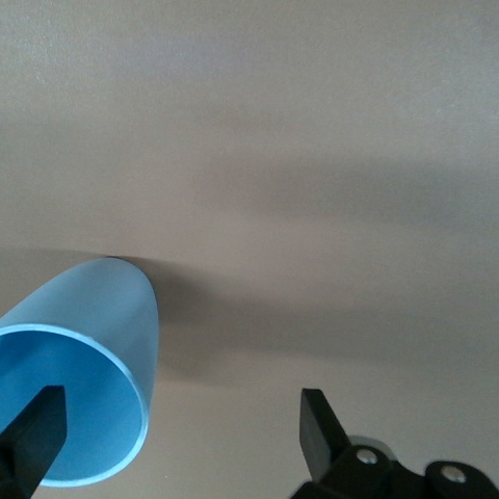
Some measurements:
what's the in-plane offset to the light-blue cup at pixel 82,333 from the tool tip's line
Approximately 3.6 centimeters left and 3.3 centimeters up.
